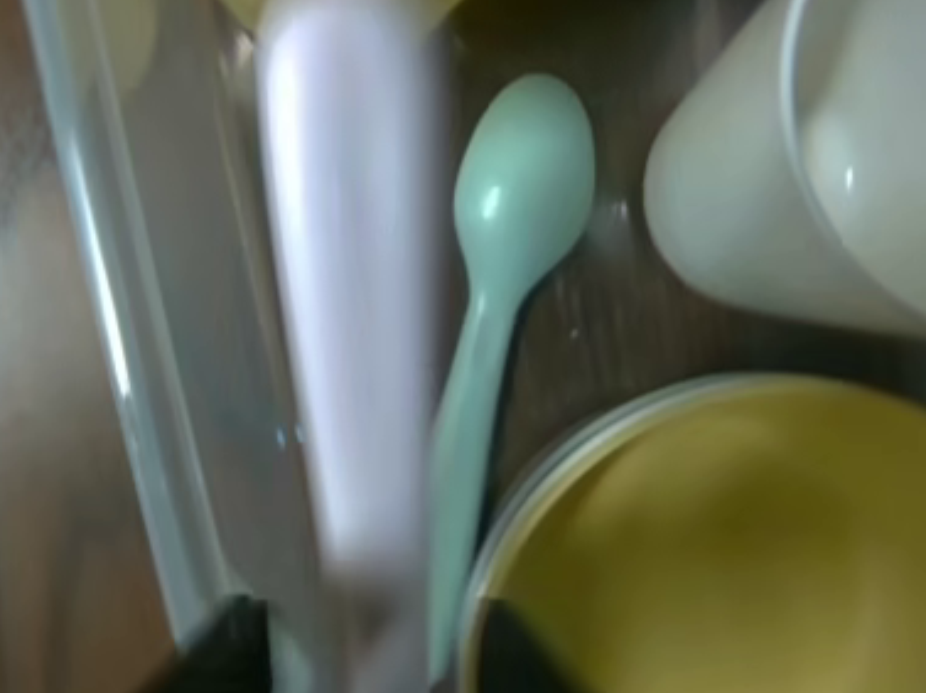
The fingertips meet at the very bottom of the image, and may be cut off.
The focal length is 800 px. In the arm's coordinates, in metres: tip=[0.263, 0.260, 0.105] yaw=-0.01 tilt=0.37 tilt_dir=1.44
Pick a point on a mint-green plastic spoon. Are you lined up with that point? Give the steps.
Mint-green plastic spoon: at (526, 173)
Going straight down, the gripper lands at: (346, 473)
Error right in the picture ≈ 0.043 m
Error up in the picture ≈ 0.076 m
Picture right, in the arm's axes = (cos(yaw), sin(yaw)) = (cos(-0.01), sin(-0.01)) = (1.000, -0.010)
Picture up, in the arm's axes = (-sin(yaw), cos(yaw)) = (0.010, 1.000)
Move = error right × picture right + error up × picture up = 0.043 × (1.000, -0.010) + 0.076 × (0.010, 1.000) = (0.044, 0.076) m
Goal = tip + move = (0.263, 0.260) + (0.044, 0.076) = (0.307, 0.336) m
Distance to move = √(0.044² + 0.076²) = 0.088 m
Lined up (within 0.02 m)? 0.088 ≥ 0.02, so no
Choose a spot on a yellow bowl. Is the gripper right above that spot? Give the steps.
Yellow bowl: at (777, 559)
Going straight down, the gripper lands at: (346, 473)
Error right in the picture ≈ 0.105 m
Error up in the picture ≈ -0.018 m
Picture right, in the arm's axes = (cos(yaw), sin(yaw)) = (cos(-0.01), sin(-0.01)) = (1.000, -0.010)
Picture up, in the arm's axes = (-sin(yaw), cos(yaw)) = (0.010, 1.000)
Move = error right × picture right + error up × picture up = 0.105 × (1.000, -0.010) + (-0.018) × (0.010, 1.000) = (0.105, -0.019) m
Goal = tip + move = (0.263, 0.260) + (0.105, -0.019) = (0.368, 0.241) m
Distance to move = √(0.105² + (-0.019)²) = 0.107 m
Lined up (within 0.02 m)? 0.107 ≥ 0.02, so no
